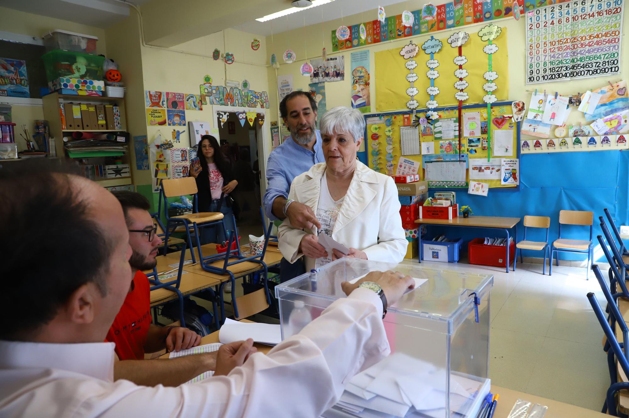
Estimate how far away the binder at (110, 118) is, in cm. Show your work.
Endpoints: (108, 105), (111, 129)
Actual span ≈ 33.0 cm
Apparent span = √((111 − 108)² + (129 − 105)²) = 24 px
Focal length ≈ 410 px
Distance from the camera = focal length × actual span / apparent span = 410 × 33.0 / 24 = 563.8 cm
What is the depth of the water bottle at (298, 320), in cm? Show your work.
Endpoints: (302, 301), (290, 335)
Actual span ≈ 10.7 cm
Apparent span = √((302 − 290)² + (335 − 301)²) = 36 px
Distance from the camera = focal length × actual span / apparent span = 410 × 10.7 / 36 = 121.9 cm
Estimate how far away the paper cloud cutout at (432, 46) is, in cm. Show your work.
Endpoints: (425, 53), (439, 40)
Actual span ≈ 25.9 cm
Apparent span = √((439 − 425)² + (53 − 40)²) = 19 px
Distance from the camera = focal length × actual span / apparent span = 410 × 25.9 / 19 = 558.9 cm
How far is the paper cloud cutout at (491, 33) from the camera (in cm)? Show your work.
Endpoints: (478, 32), (501, 32)
Actual span ≈ 29.3 cm
Apparent span = 501 − 478 = 23 px
Distance from the camera = focal length × actual span / apparent span = 410 × 29.3 / 23 = 522.3 cm
